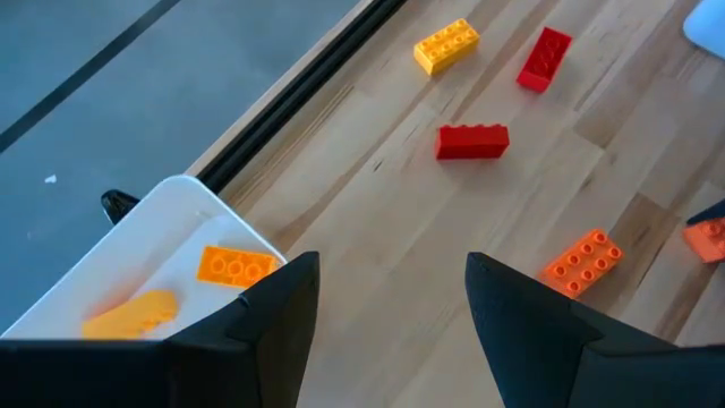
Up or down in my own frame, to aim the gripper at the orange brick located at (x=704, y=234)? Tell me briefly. The gripper should go down.
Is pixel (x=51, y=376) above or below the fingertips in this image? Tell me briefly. In the image, pixel (x=51, y=376) is below the fingertips.
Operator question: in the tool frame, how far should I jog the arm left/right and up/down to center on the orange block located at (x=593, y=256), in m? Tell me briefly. You'd move 0.185 m right and 0.091 m down.
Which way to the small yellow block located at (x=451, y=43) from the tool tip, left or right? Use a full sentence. To reach the small yellow block located at (x=451, y=43), the hand has to go right.
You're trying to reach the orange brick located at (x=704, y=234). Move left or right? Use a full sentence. The side of the gripper that the orange brick located at (x=704, y=234) is on is the right.
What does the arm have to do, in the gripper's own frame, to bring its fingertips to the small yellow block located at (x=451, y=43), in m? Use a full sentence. It's 0.080 m right, 0.086 m up and 0.325 m forward in the gripper's frame.
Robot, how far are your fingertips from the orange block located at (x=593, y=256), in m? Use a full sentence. From the fingertips, the distance to the orange block located at (x=593, y=256) comes to 0.276 m.
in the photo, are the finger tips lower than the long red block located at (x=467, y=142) Yes.
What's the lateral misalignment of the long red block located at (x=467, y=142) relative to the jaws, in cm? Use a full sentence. The horizontal offset in the image from the tool tip to the long red block located at (x=467, y=142) is 8.3 cm right.
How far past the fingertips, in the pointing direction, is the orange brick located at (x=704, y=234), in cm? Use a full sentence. The approach depth from the fingertips to the orange brick located at (x=704, y=234) is about 19.0 cm.
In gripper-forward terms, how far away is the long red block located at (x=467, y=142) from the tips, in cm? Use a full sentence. Along where the gripper points, the separation between its tips and the long red block located at (x=467, y=142) is 24.3 cm.
